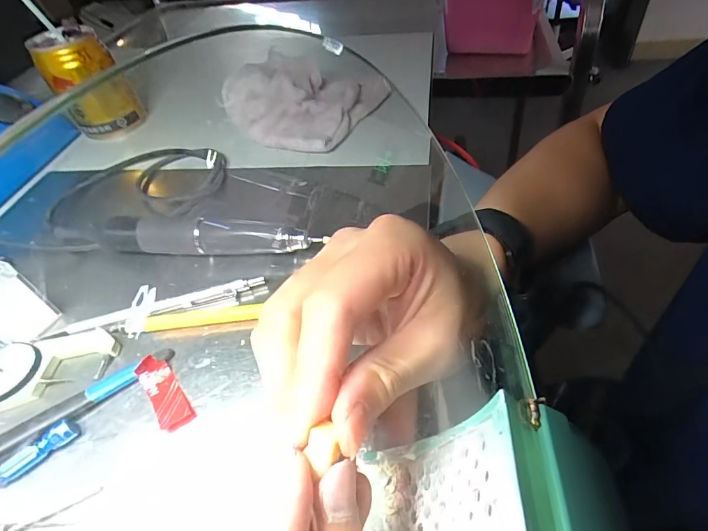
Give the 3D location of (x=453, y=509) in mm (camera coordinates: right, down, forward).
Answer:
(36, 86, 143)

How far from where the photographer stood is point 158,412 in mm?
230

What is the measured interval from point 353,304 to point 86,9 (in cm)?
280.1

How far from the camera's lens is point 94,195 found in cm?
37.2

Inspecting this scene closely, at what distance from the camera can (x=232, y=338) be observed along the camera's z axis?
0.845 feet

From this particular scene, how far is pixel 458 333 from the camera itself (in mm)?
160

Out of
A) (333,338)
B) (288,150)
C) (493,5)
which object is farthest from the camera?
(493,5)

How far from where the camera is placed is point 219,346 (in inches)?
10.05

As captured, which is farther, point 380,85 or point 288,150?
point 380,85

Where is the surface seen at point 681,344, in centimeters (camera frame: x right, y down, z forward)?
(23.5, 5.7, 27.3)

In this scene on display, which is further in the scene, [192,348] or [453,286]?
[192,348]

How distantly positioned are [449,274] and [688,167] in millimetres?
259

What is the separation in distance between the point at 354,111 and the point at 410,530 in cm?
36.3

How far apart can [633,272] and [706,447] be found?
0.136 meters

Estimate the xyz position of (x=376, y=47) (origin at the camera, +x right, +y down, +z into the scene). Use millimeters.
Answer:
(35, -311, 589)

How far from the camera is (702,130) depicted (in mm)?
275

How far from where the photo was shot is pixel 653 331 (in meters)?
0.328

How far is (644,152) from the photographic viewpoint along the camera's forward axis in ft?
0.978

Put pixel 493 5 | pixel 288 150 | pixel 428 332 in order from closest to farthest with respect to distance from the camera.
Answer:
1. pixel 428 332
2. pixel 288 150
3. pixel 493 5

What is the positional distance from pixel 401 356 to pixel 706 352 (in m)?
0.235

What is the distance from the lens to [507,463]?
0.122 meters

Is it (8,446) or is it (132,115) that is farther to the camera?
(132,115)

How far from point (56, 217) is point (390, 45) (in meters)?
0.462
